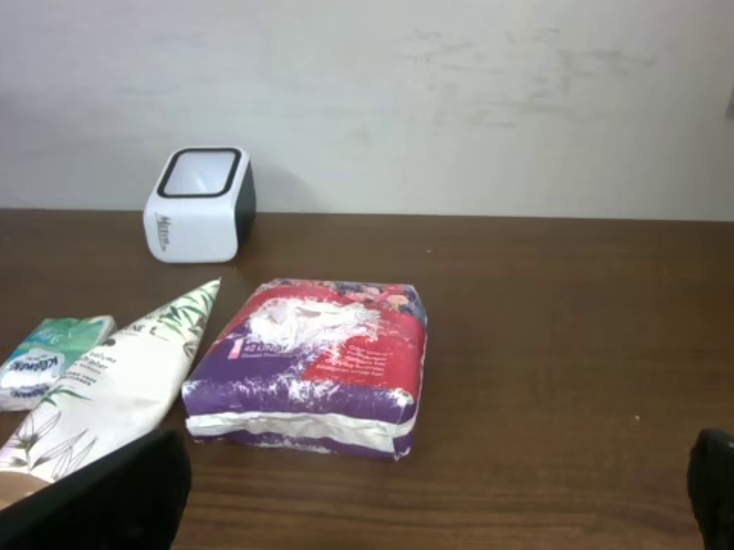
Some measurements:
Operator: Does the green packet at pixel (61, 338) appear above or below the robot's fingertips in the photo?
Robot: Above.
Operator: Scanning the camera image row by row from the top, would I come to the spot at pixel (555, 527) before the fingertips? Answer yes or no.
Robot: No.
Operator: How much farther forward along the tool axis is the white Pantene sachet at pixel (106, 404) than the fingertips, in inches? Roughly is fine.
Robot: 6
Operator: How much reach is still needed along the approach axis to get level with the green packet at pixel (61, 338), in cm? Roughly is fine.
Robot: 22
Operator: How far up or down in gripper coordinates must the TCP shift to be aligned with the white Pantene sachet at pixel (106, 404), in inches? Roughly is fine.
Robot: down by 5
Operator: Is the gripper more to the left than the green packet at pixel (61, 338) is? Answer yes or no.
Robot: No.
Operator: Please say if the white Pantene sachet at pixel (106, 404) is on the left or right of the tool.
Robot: left
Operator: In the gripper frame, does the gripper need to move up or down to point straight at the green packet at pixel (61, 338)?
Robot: down
